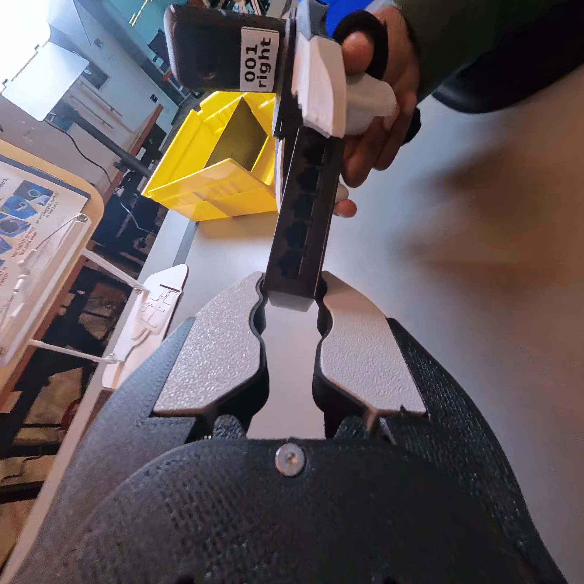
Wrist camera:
> which one is more distant the spot at pixel (75,25) or the spot at pixel (52,300)
Answer in a sentence.
Between the spot at pixel (75,25) and the spot at pixel (52,300), the object deeper in the scene is the spot at pixel (75,25).
> Which is closer: the spot at pixel (446,119), the spot at pixel (556,549)? Answer in a sentence.
Of the spot at pixel (446,119) and the spot at pixel (556,549), nearest the camera position is the spot at pixel (556,549).
> Who is nearer to the camera, the spot at pixel (16,248) or the spot at pixel (381,313)? Answer in a sentence.
Measured from the camera, the closer of the spot at pixel (16,248) and the spot at pixel (381,313) is the spot at pixel (381,313).
